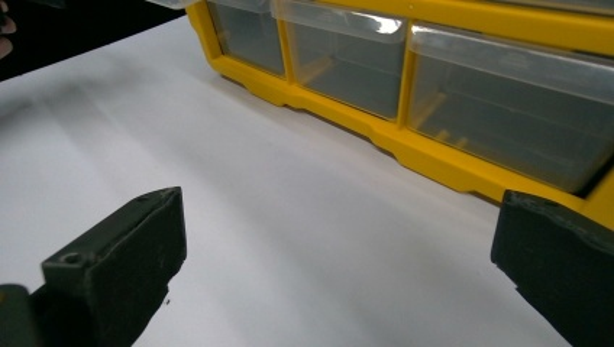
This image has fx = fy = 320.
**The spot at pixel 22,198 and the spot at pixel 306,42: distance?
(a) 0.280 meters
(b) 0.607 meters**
a

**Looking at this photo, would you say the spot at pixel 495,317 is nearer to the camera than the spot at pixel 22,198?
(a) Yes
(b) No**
a

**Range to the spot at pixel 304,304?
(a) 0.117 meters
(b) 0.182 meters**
b

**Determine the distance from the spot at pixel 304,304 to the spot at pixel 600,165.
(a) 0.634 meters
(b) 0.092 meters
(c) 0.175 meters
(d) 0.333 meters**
c

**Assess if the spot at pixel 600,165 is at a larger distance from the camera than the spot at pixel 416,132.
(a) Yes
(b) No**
b

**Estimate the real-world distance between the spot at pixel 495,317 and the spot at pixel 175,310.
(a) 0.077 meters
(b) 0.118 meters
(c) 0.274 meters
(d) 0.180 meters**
d

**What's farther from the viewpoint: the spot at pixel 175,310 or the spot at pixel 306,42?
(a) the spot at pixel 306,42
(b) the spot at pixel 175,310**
a

